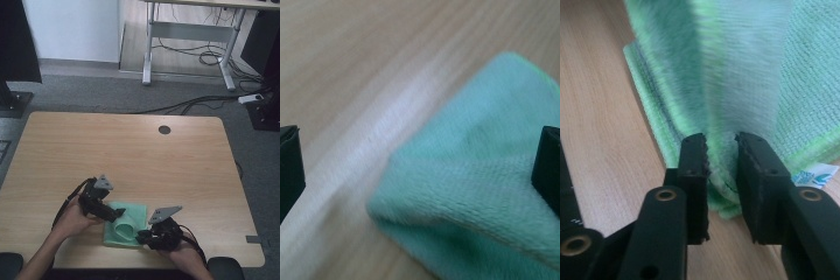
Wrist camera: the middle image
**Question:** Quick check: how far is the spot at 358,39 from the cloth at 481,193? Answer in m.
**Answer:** About 0.136m, straight-line.

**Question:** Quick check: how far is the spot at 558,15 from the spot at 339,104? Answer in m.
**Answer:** About 0.191m, straight-line.

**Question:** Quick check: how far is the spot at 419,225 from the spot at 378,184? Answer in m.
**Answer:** About 0.033m, straight-line.

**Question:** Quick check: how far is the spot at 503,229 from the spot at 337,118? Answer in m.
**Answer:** About 0.107m, straight-line.

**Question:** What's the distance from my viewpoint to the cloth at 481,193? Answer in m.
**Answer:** Close to 0.093m.

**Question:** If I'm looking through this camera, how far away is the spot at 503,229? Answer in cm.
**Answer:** Around 8.5cm.

